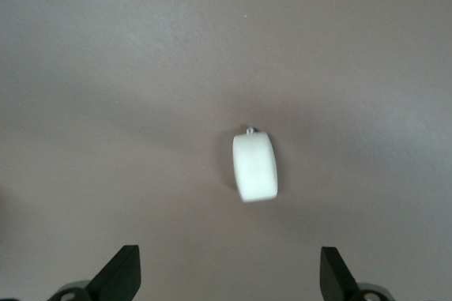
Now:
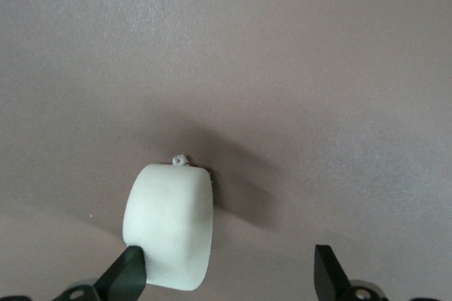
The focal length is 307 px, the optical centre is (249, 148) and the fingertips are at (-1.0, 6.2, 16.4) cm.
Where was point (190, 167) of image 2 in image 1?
[258, 134]
